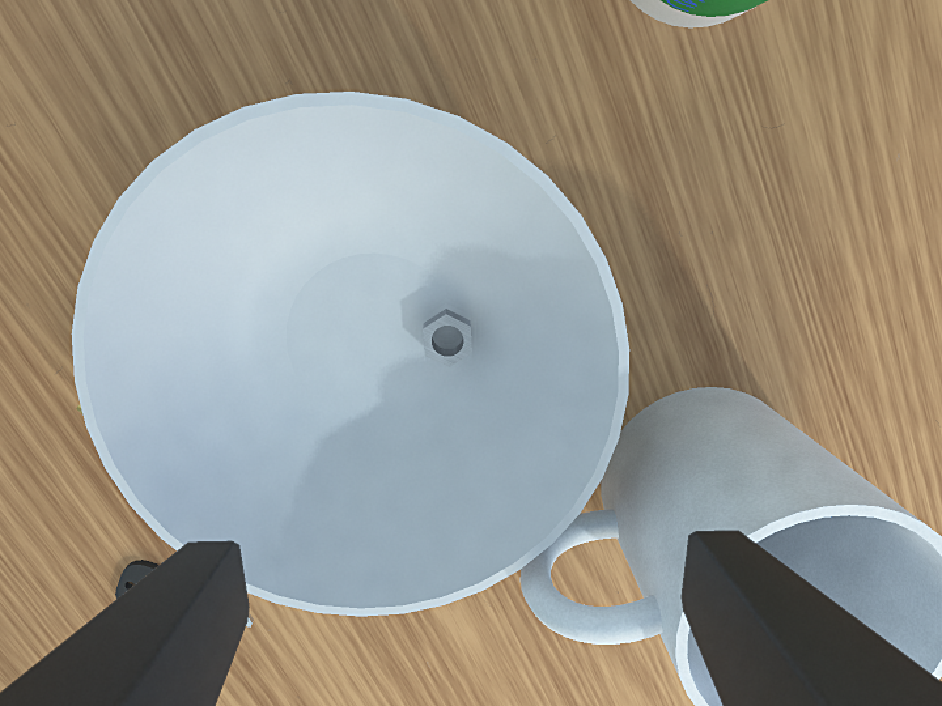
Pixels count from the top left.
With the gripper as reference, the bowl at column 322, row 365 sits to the left.
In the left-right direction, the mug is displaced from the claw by 0.077 m right.
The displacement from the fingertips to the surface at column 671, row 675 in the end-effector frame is 0.090 m right, 0.156 m down and 0.126 m forward.
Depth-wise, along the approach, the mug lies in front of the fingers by 0.060 m.
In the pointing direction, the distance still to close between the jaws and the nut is 0.119 m.
